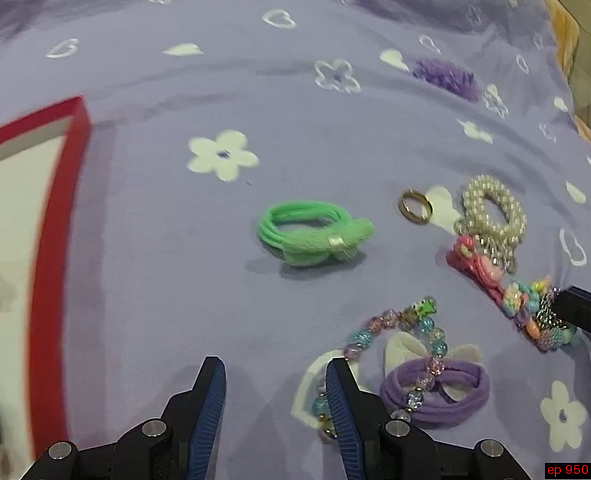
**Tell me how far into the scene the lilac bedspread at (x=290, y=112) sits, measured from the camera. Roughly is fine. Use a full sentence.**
From where the picture was taken, the lilac bedspread at (x=290, y=112) is about 9 inches away.

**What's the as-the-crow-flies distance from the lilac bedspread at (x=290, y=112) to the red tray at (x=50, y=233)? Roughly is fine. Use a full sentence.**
The lilac bedspread at (x=290, y=112) and the red tray at (x=50, y=233) are 7 inches apart.

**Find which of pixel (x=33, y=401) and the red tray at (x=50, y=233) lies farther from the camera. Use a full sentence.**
As for pixel (x=33, y=401) and the red tray at (x=50, y=233), the farther away is the red tray at (x=50, y=233).

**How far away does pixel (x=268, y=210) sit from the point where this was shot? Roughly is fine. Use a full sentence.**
The depth of pixel (x=268, y=210) is 7 inches.

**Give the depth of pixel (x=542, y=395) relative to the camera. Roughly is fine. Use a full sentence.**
The scene depth at pixel (x=542, y=395) is 5 inches.

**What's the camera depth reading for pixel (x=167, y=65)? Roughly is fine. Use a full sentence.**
In this image, the depth of pixel (x=167, y=65) is roughly 9 inches.

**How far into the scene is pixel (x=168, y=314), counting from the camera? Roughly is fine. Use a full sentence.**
The distance from the camera to pixel (x=168, y=314) is 5 inches.

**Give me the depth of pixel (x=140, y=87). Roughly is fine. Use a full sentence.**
The camera sees pixel (x=140, y=87) at a depth of 9 inches.

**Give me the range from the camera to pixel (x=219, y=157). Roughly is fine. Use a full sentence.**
In this image, the depth of pixel (x=219, y=157) is roughly 8 inches.

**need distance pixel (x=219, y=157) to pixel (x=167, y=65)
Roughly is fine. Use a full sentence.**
Pixel (x=167, y=65) lies at a distance from pixel (x=219, y=157) of about 5 inches.

